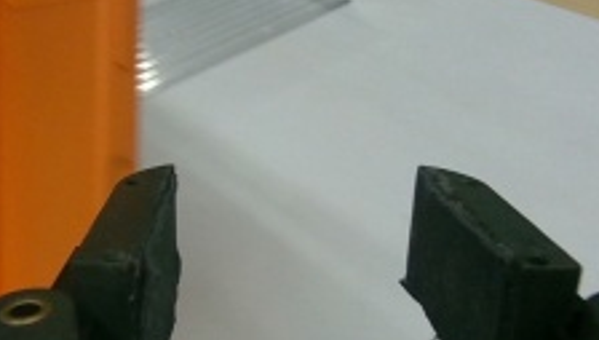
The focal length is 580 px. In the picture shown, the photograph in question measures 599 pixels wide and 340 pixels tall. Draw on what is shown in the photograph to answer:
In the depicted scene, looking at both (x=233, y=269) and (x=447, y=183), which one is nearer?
(x=447, y=183)

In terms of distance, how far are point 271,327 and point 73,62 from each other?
122mm

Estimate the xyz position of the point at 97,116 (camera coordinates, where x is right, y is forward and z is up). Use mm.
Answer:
(-48, 135, 13)

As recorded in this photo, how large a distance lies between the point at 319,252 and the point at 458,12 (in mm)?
239

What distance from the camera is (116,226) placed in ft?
0.265

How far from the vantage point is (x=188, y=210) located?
26.5 centimetres

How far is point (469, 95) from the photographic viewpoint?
33.8 cm

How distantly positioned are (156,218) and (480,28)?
0.354 m

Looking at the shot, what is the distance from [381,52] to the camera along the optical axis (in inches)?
14.59

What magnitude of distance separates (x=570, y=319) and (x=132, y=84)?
106 millimetres

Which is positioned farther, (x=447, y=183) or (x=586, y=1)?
(x=586, y=1)

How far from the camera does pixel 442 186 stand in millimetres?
87

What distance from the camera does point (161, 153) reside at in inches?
11.55

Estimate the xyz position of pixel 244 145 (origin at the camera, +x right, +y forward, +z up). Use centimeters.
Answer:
(-2.9, 30.0, 1.2)

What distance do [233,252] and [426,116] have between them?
139mm

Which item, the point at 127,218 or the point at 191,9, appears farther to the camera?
the point at 191,9

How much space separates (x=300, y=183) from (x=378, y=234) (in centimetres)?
4.6

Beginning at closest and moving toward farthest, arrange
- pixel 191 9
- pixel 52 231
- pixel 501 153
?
pixel 52 231, pixel 501 153, pixel 191 9

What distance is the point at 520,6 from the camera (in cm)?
41.9

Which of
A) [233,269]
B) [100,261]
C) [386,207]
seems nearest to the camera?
[100,261]

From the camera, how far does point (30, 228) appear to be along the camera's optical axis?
0.574ft

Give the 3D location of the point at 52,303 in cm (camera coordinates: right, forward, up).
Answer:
(-3.0, 6.8, -1.6)

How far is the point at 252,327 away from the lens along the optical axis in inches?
8.68
